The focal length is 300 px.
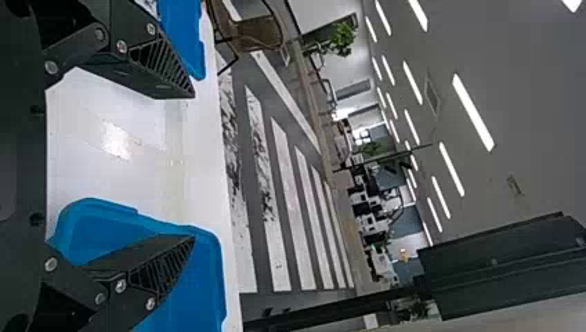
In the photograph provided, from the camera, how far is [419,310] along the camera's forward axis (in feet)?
35.038

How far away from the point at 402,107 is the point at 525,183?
4.023 m

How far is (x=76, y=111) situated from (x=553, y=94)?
10.924 ft

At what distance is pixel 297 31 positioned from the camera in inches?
282.29

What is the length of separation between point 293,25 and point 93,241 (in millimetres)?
7639

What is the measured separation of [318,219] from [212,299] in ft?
14.757

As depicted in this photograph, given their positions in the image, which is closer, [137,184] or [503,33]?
[137,184]

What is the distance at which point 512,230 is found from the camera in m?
1.445

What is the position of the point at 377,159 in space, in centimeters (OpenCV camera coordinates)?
(195.4, -11.9, 731.7)

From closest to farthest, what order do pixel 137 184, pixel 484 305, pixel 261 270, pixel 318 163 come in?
1. pixel 137 184
2. pixel 484 305
3. pixel 261 270
4. pixel 318 163

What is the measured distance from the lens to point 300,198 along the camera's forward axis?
4.211m

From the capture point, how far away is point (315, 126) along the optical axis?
721.7cm

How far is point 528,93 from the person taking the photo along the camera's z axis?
289.2cm

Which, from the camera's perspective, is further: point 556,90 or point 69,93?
point 556,90

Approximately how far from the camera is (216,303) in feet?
1.366

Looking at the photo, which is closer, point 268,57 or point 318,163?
point 268,57

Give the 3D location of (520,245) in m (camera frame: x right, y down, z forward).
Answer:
(1.030, 0.374, 1.377)

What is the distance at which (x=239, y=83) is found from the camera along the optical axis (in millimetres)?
3315

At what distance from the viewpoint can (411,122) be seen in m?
7.232

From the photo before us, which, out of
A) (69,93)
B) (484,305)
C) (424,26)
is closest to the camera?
(69,93)

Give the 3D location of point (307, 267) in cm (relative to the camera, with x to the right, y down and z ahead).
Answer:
(11.7, 122.9, 357.6)

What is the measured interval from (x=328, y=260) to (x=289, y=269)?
69.66 inches

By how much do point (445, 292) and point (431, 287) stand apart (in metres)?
0.094
